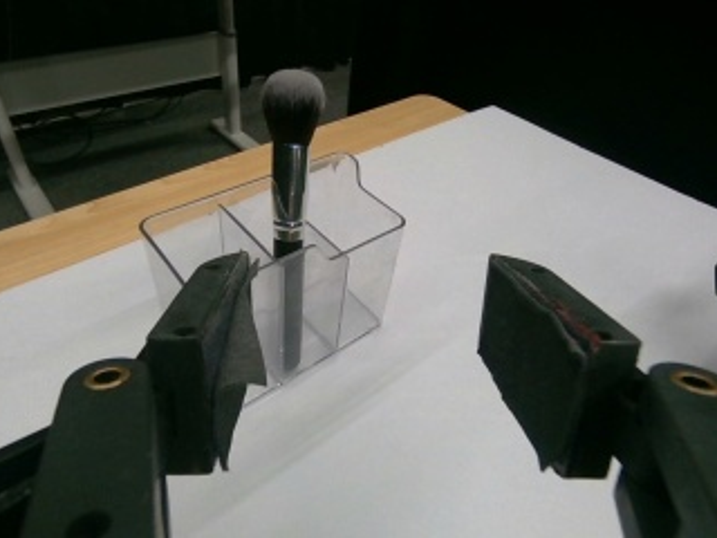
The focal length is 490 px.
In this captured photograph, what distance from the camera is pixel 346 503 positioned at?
9.46 inches

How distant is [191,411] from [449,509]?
21.1cm

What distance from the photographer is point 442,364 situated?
12.25 inches

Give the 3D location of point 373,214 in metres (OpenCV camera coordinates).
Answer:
(0.008, -0.032, 0.286)

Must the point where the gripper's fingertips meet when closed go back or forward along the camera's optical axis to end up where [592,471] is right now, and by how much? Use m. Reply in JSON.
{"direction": "back", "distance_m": 0.035}

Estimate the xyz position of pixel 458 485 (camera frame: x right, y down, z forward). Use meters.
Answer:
(0.051, 0.112, 0.255)

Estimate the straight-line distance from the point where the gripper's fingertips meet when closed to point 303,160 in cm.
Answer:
15.2

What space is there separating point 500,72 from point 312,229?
0.930m

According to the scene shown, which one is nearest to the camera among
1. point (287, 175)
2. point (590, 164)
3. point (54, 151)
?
point (287, 175)

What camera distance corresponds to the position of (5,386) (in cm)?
25.9

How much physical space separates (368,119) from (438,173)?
0.156 meters

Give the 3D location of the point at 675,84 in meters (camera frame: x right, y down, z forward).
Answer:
(0.478, -0.281, 0.772)

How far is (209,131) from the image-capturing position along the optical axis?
184.9 centimetres

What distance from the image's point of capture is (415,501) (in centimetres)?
24.6

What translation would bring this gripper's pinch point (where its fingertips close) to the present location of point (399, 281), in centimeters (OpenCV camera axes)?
(2.9, 0.1, 24.9)

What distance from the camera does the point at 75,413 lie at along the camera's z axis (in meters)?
0.058

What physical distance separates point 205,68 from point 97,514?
1781 mm

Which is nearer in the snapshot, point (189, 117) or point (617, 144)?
point (617, 144)

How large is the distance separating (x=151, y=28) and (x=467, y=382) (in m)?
1.823

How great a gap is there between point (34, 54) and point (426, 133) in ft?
5.117

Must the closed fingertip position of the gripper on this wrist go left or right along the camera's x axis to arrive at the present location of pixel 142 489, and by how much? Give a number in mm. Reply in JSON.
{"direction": "left", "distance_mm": 23}

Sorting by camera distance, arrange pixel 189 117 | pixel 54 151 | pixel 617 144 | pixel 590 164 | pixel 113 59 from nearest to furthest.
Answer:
pixel 590 164, pixel 617 144, pixel 113 59, pixel 54 151, pixel 189 117

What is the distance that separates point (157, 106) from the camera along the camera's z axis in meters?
1.949

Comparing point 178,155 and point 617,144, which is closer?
point 617,144

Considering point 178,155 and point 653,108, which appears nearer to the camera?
point 653,108

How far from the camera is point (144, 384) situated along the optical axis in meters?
0.065

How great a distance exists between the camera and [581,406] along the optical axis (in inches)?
2.93
